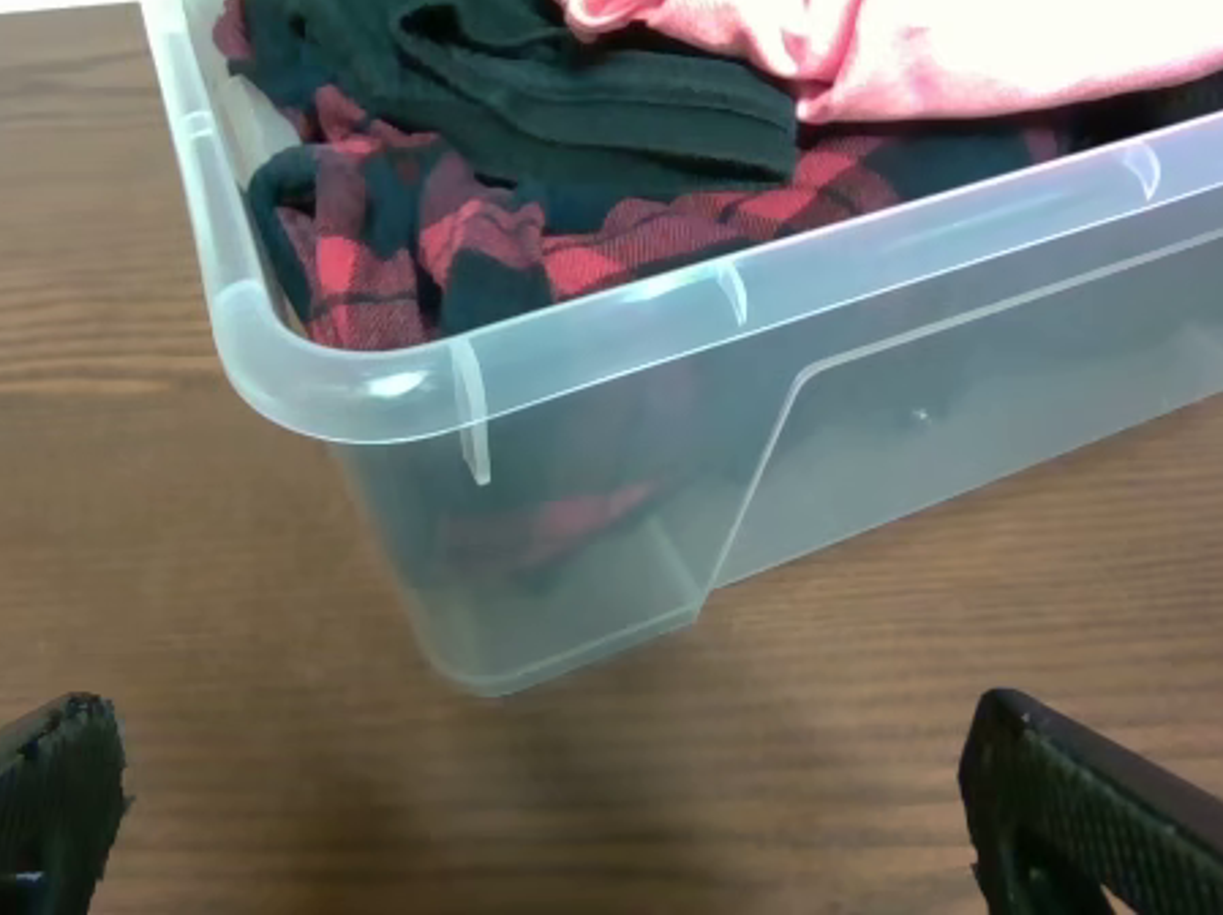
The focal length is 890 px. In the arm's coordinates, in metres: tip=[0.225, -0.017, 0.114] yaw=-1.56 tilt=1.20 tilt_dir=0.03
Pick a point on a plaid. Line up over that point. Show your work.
Plaid: pixel (467, 238)
Spot straight below the gripper: below the picture
Gap right in the picture: about -0.010 m
Gap up in the picture: about 0.088 m
Picture right, in the arm's axes = (cos(yaw), sin(yaw)) = (cos(-1.56), sin(-1.56)) = (0.011, -1.000)
Picture up, in the arm's axes = (-sin(yaw), cos(yaw)) = (1.000, 0.011)
Move = gap right * picture right + gap up * picture up = -0.010 * (0.011, -1.000) + 0.088 * (1.000, 0.011) = (0.088, 0.011) m
Target = tip + move = (0.225, -0.017) + (0.088, 0.011) = (0.313, -0.006) m
Distance to move = sqrt(0.088^2 + 0.011^2) = 0.089 m
Lined up to begin with (within 0.02 m)? 0.089 >= 0.02, so no
